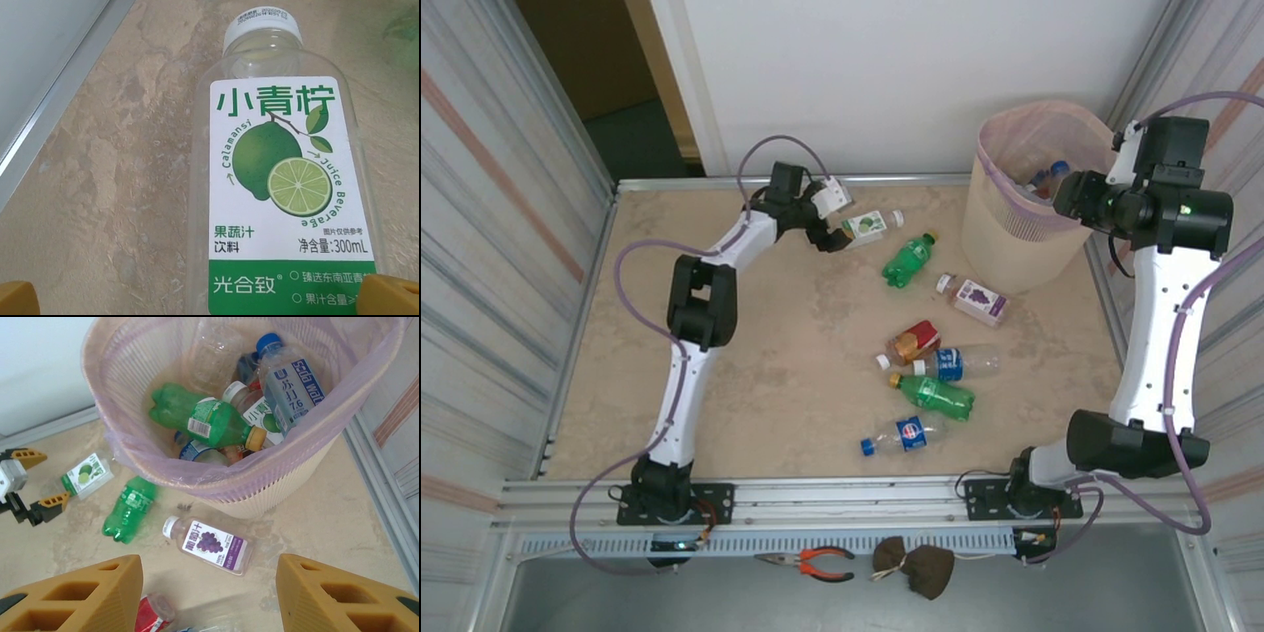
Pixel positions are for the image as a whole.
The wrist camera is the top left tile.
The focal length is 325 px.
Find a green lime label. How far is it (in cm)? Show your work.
Position in the image: (274, 200)
Edge pixels: (210, 206), (362, 206)
Span in the image = 362 − 210 = 152 px
True span ≈ 5.1 cm
Depth = focal length × true span ÷ span in the image = 325 × 5.1 ÷ 152 = 10.9 cm
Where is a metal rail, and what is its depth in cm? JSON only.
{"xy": [37, 134], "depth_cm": 22.1}
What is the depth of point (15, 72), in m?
0.289
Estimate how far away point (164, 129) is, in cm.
19.3
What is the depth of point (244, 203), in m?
0.116
